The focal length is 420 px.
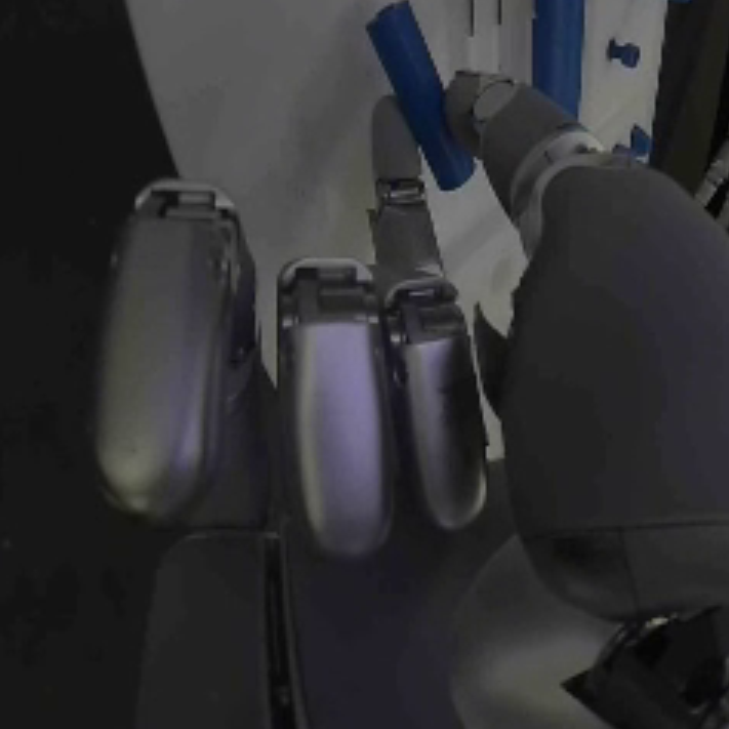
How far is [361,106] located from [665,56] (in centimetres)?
33.1

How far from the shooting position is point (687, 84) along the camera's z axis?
1.046ft

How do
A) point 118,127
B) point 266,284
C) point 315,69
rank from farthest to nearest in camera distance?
point 266,284 → point 315,69 → point 118,127

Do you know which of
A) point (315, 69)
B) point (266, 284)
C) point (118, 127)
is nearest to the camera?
point (118, 127)

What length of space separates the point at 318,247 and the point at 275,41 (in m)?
0.067

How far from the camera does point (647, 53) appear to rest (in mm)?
236

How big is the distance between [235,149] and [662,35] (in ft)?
1.188

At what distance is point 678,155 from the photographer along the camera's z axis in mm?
379

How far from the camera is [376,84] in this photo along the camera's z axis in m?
0.146

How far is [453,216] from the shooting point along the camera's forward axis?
0.656 feet

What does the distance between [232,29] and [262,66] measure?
15mm

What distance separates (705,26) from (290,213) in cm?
51.3

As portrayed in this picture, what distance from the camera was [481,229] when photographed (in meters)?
0.213

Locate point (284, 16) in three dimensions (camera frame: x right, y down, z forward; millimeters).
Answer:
(-32, -87, 117)

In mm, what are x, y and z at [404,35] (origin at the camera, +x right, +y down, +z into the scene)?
(9, -81, 112)

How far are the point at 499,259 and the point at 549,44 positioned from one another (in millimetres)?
99

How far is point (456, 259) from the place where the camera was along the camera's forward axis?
20.4 cm

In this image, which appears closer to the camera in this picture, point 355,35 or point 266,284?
point 355,35

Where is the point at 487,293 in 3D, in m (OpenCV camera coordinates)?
(0.069, -0.031, 0.227)

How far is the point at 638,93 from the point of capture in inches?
9.96

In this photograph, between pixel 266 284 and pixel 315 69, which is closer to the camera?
pixel 315 69

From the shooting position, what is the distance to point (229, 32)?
0.363ft
